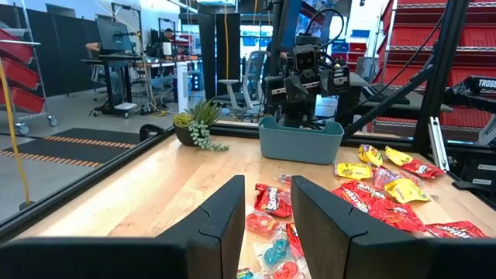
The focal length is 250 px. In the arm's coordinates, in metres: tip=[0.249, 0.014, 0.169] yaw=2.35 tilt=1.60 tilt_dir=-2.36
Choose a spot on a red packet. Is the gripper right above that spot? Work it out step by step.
Red packet: pixel (459, 229)
Spot straight below the gripper: below the image
Offset right in the image ≈ 0.299 m
Offset up in the image ≈ 0.210 m
Image right, in the arm's axes = (cos(yaw), sin(yaw)) = (cos(2.35), sin(2.35)) = (-0.703, 0.711)
Image up, in the arm's axes = (-sin(yaw), cos(yaw)) = (-0.711, -0.703)
Move = offset right · image right + offset up · image up = 0.299 · (-0.703, 0.711) + 0.210 · (-0.711, -0.703) = (-0.360, 0.065) m
Target = tip + move = (0.249, 0.014) + (-0.360, 0.065) = (-0.111, 0.079) m
Length of the move = √((-0.360)² + 0.065²) = 0.366 m
Lined up (within 0.02 m)? 0.366 ≥ 0.02, so no
